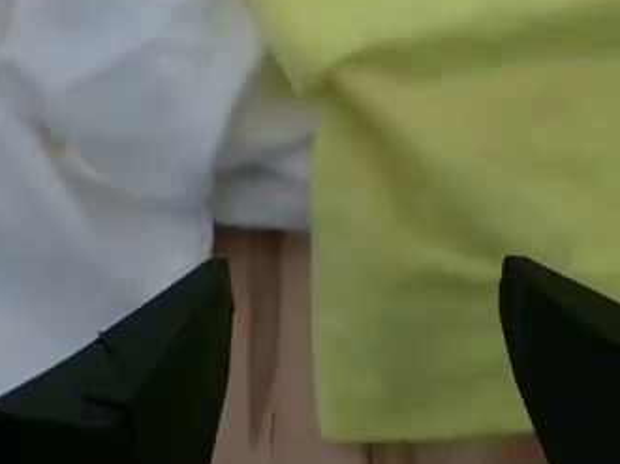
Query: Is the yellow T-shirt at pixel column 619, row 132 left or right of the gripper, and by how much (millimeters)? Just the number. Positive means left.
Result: -70
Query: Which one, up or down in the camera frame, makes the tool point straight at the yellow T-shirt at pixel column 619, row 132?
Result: up
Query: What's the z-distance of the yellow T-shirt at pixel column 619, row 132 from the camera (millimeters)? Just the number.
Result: 163
